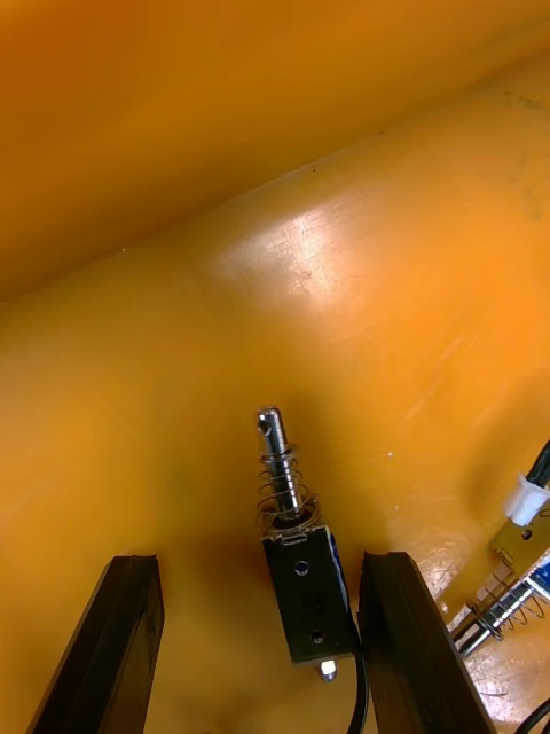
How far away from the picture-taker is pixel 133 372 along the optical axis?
0.335ft

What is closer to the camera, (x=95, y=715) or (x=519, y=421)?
(x=95, y=715)

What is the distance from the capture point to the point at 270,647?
109 mm

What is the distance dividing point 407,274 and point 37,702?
0.448 ft

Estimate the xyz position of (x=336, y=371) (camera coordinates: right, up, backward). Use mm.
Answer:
(16, -3, -103)

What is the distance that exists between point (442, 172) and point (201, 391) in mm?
73

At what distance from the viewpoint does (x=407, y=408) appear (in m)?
0.104

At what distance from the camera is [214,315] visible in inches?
3.98

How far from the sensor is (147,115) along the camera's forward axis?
0.182 feet

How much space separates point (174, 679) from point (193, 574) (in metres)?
0.028

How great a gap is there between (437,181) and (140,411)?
0.084 meters

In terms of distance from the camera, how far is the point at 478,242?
101 millimetres

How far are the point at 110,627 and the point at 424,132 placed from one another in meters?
0.117

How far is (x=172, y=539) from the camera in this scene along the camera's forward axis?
106 mm

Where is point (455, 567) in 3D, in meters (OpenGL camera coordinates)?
(0.046, -0.051, -0.108)

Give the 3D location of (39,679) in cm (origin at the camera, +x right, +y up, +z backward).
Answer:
(-5.5, -8.0, -10.9)

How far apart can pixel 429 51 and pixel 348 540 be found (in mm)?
99

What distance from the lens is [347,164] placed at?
9.8cm

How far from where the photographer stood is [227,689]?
11.0cm

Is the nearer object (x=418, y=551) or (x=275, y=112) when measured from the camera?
(x=275, y=112)
